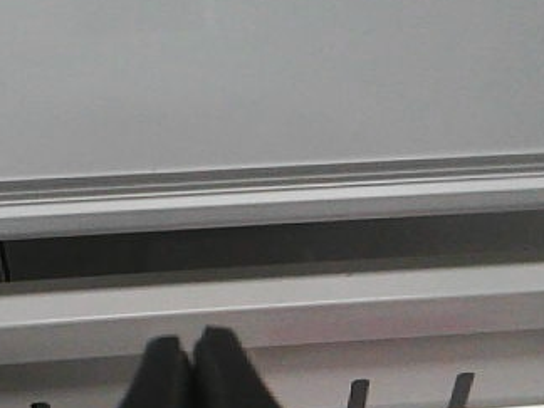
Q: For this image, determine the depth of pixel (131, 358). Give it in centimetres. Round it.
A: 32 centimetres.
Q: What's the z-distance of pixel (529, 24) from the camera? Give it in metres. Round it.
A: 0.26 metres.
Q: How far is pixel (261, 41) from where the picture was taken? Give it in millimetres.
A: 246 millimetres.
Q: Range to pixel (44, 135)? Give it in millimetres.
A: 245 millimetres.
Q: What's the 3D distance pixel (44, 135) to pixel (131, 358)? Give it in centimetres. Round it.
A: 11 centimetres.
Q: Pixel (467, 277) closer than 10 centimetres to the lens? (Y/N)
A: N.
